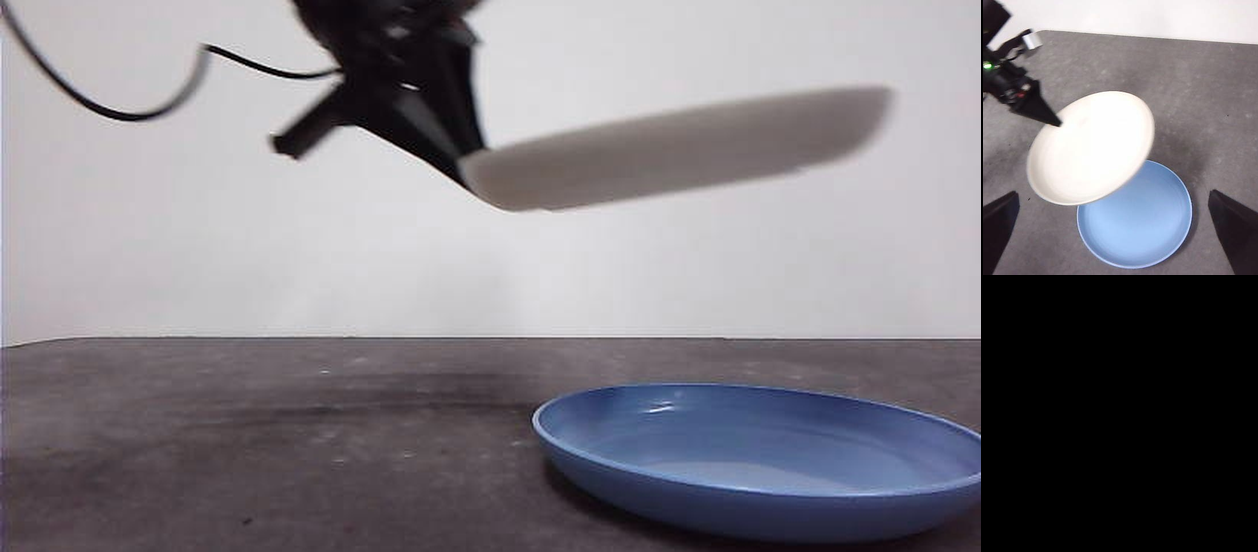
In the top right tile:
Which way is the white plate at pixel x=1092, y=149 from the gripper, left or right?
Answer:
Compared with the jaws, the white plate at pixel x=1092, y=149 is off to the left.
Tool frame: the blue plate at pixel x=1143, y=224's up/down offset from the tool axis?
Answer:
To bring the jaws onto the blue plate at pixel x=1143, y=224 vertically in the wrist view, the gripper should travel 23.0 cm down.
left or right for the blue plate at pixel x=1143, y=224
Answer:
To bring the tool in line with the blue plate at pixel x=1143, y=224, nudge it right.
What is the depth value of the blue plate at pixel x=1143, y=224?
Answer:
The blue plate at pixel x=1143, y=224 has a depth from the camera of 44.6 cm.
